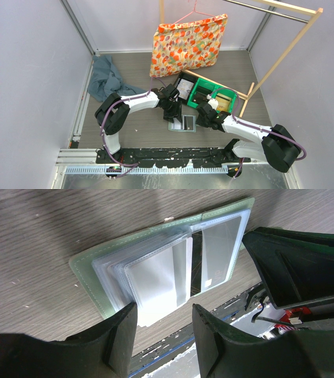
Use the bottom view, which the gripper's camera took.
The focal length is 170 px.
Aligning the TCP with the card holder located at column 84, row 274 requires a shift to the left.
Aligning the TCP with the credit card located at column 219, row 248 requires a shift to the right.
The approach-axis offset between the TCP and the credit card located at column 219, row 248 is 4.8 cm.
